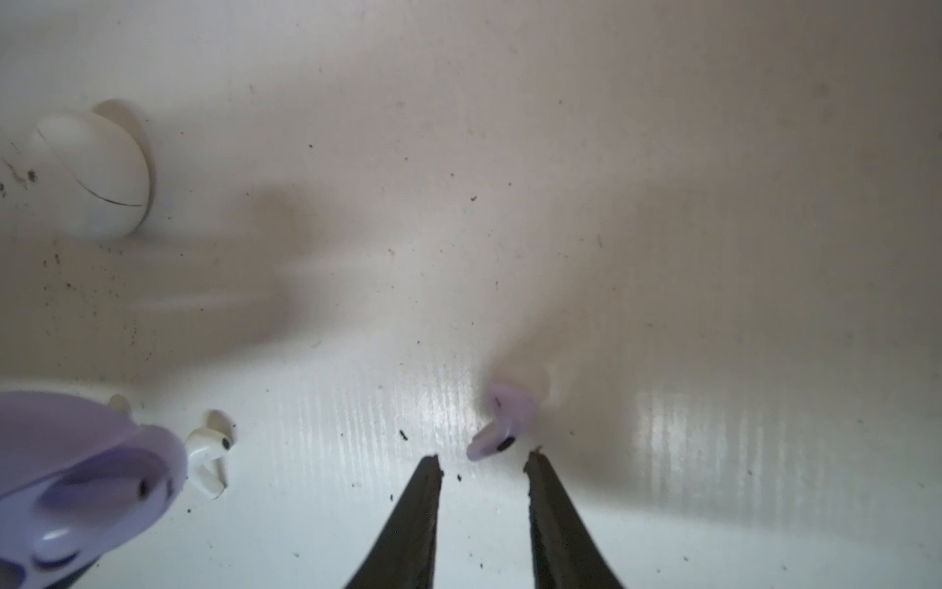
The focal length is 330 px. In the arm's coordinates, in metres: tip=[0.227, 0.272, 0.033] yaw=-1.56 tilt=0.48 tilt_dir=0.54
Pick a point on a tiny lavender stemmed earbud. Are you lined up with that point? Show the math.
Tiny lavender stemmed earbud: pixel (501, 422)
Where the gripper would land: (492, 440)
Error right in the picture ≈ 0.003 m
Error up in the picture ≈ 0.006 m
Picture right, in the arm's axes = (cos(yaw), sin(yaw)) = (cos(-1.56), sin(-1.56)) = (0.011, -1.000)
Picture up, in the arm's axes = (-sin(yaw), cos(yaw)) = (1.000, 0.011)
Move = error right × picture right + error up × picture up = 0.003 × (0.011, -1.000) + 0.006 × (1.000, 0.011) = (0.006, -0.003) m
New position = tip + move = (0.227, 0.272) + (0.006, -0.003) = (0.233, 0.269) m
Length of the move = √(0.006² + (-0.003)²) = 0.007 m
Lined up (within 0.02 m)? 0.007 < 0.02, so yes
